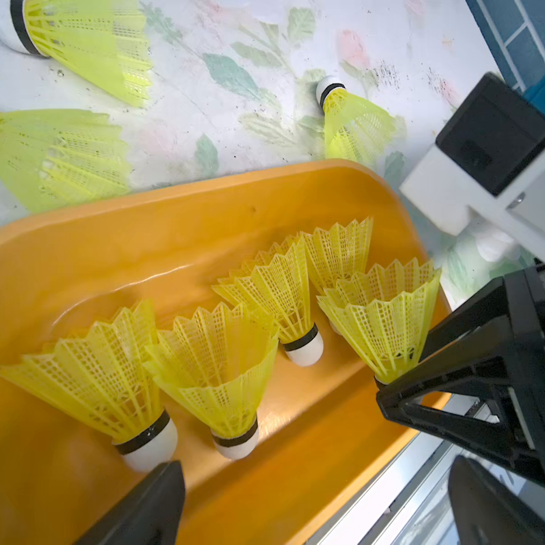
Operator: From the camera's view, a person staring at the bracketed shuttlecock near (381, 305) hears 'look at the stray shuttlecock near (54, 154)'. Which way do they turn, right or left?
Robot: left
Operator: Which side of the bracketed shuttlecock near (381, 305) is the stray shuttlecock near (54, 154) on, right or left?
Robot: left
